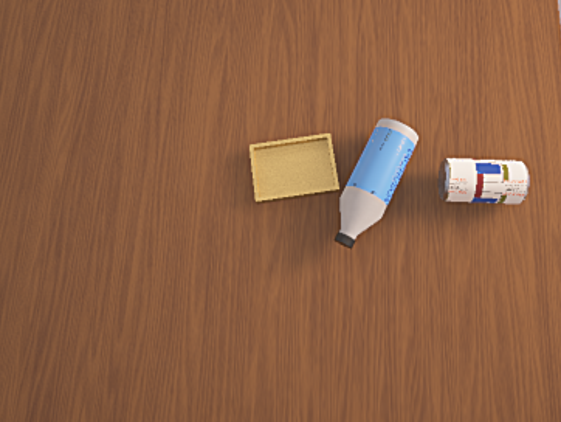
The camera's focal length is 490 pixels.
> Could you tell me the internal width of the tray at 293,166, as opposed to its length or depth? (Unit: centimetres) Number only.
8.3
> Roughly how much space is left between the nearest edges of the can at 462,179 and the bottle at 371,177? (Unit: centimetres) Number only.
4.7
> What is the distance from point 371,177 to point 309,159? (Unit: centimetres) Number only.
12.5
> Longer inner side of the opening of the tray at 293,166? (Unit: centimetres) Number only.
12.2
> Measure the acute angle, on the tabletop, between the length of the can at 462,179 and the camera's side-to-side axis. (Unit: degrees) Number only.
4
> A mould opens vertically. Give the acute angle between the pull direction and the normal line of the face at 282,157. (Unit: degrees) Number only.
0
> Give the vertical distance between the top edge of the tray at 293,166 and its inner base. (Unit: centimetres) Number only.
1.3
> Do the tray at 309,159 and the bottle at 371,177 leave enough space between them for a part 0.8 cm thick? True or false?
True
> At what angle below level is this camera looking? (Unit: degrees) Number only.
77
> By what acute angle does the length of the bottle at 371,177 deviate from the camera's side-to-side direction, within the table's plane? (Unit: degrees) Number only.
63
